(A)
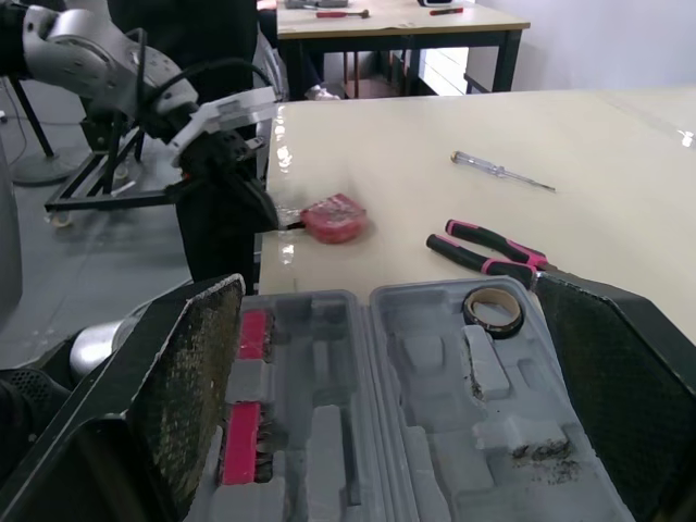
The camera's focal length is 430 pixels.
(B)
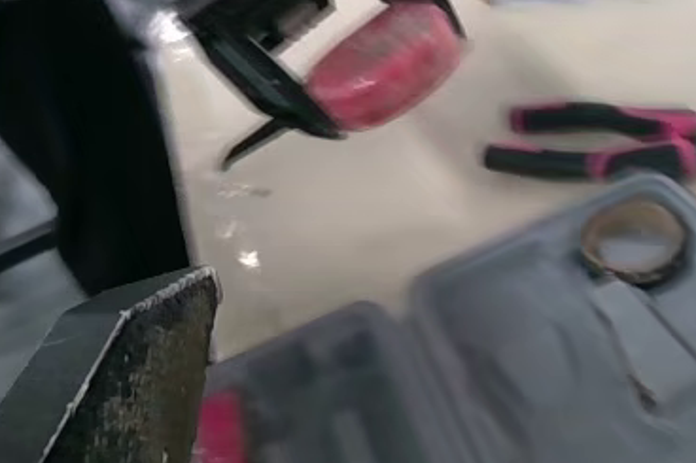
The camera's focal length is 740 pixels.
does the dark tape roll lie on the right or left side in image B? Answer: right
